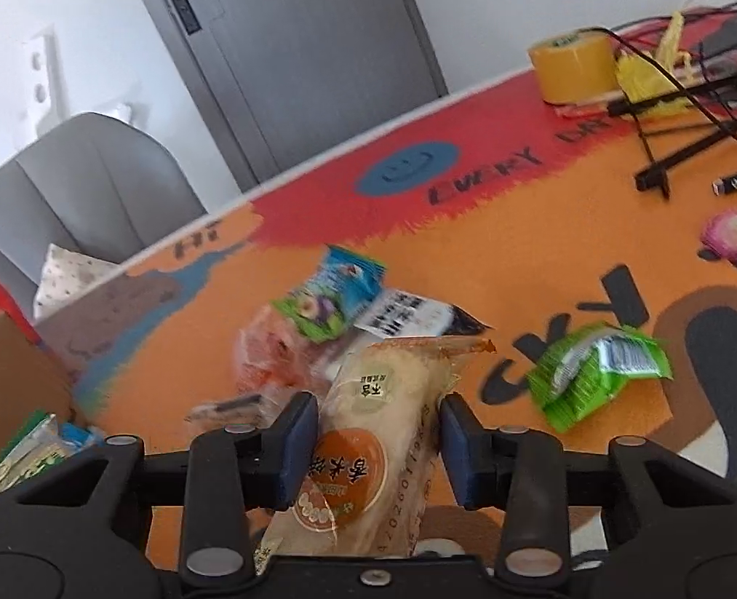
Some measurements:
The picture puts the surface at (263, 303) at a depth of 374 mm.
Looking through the camera, the surface at (307, 517) is about 112 mm away.
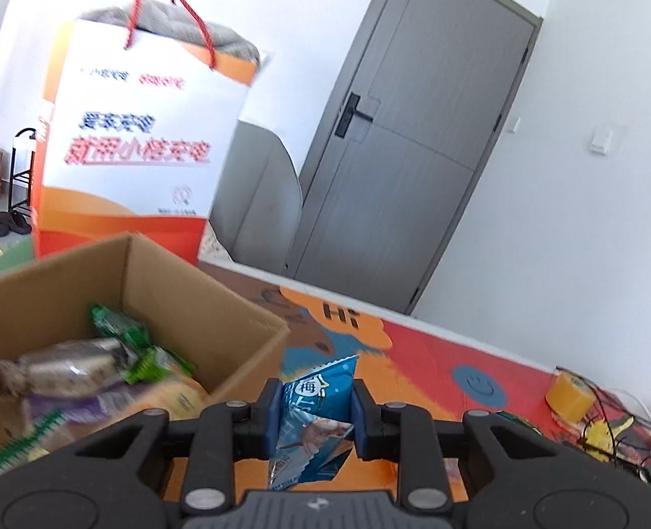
The picture puts the surface at (255, 287) at a depth of 485 mm.
Looking through the camera, the surface at (13, 261) is about 318 mm away.
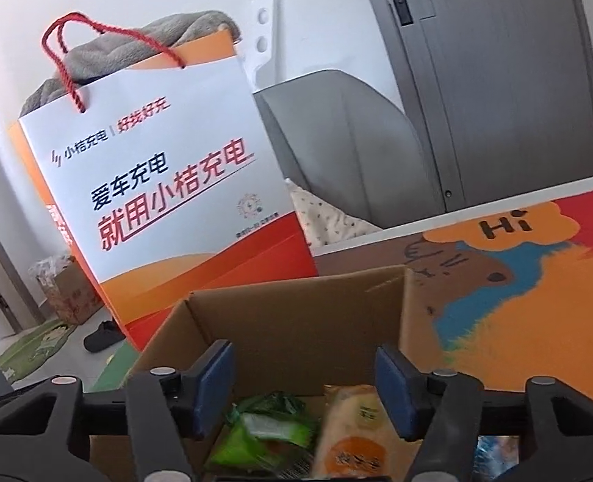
The picture puts the surface at (112, 147) at a depth of 345 mm.
Looking through the camera, the surface at (0, 304) is about 2463 mm away.
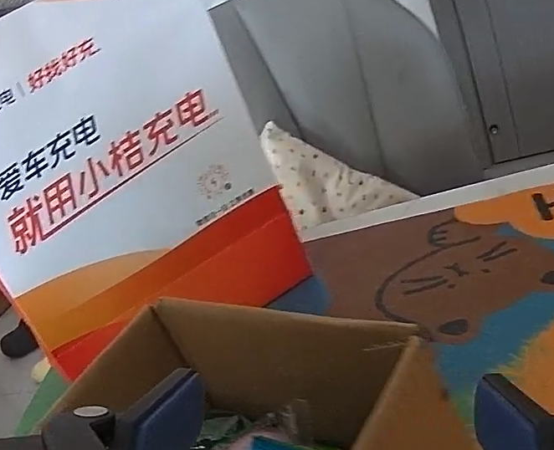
The picture puts the surface at (484, 304) at a depth of 372 mm.
Looking through the camera, the surface at (340, 354) is about 258 mm away.
